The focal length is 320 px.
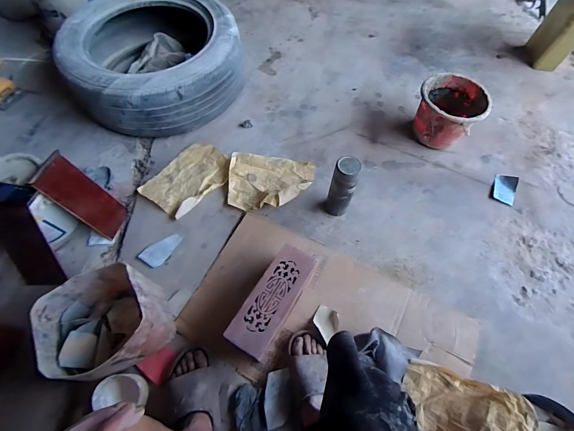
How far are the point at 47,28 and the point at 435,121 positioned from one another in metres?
1.463

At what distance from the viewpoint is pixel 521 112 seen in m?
1.206

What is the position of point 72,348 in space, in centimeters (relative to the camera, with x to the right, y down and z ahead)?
(-45.8, 28.6, 69.0)

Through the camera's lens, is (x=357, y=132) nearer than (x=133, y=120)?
No

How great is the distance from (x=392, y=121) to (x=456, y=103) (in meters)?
0.215

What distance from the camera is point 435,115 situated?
1003 mm

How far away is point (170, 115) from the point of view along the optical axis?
40.34 inches

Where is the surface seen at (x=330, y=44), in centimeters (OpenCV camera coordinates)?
(18.3, -72.8, 137.0)

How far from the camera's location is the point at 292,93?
121.9cm

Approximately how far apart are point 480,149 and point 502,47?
607 mm

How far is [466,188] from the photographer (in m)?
1.037

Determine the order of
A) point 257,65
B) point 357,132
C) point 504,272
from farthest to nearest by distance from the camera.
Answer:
1. point 257,65
2. point 357,132
3. point 504,272

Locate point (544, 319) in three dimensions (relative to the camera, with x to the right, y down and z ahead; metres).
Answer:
(0.684, 0.276, 0.838)

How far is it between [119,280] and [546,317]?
110.7 centimetres

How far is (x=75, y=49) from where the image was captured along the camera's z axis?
3.345ft

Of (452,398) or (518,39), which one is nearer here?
(452,398)

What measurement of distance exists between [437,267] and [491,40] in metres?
1.127

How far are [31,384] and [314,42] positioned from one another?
146.1 cm

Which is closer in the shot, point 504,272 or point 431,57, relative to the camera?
point 504,272

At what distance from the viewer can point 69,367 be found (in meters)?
0.677

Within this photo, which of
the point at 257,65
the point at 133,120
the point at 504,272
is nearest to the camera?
the point at 504,272

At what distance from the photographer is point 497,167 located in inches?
42.57

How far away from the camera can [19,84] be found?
1.191 m
